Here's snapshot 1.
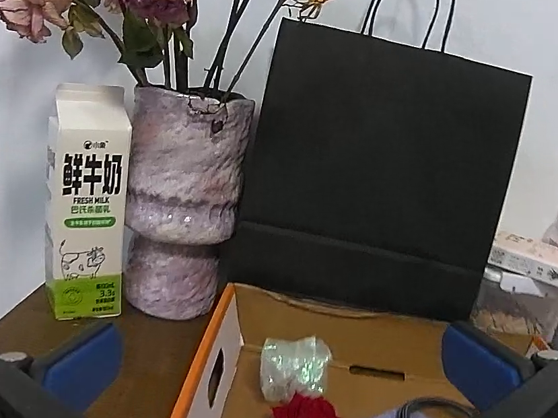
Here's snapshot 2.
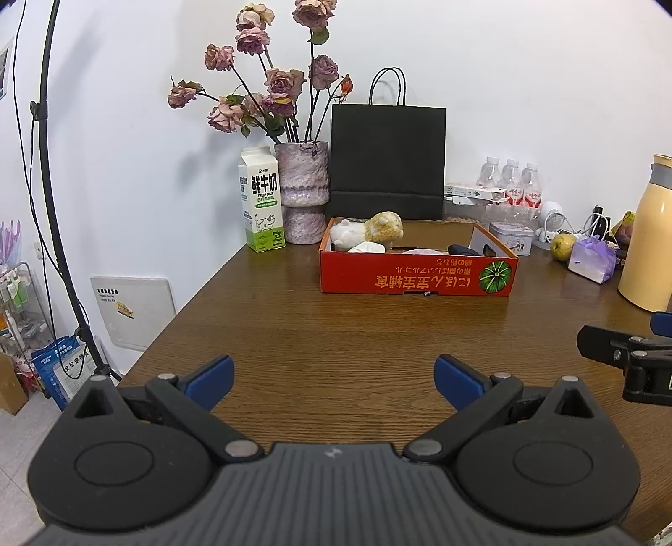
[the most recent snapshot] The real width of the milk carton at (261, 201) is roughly 86 mm.
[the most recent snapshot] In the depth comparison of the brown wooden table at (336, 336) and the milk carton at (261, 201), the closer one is the brown wooden table.
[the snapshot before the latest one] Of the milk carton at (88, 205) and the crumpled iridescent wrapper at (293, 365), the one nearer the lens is the crumpled iridescent wrapper.
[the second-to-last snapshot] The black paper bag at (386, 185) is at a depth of 477 mm.
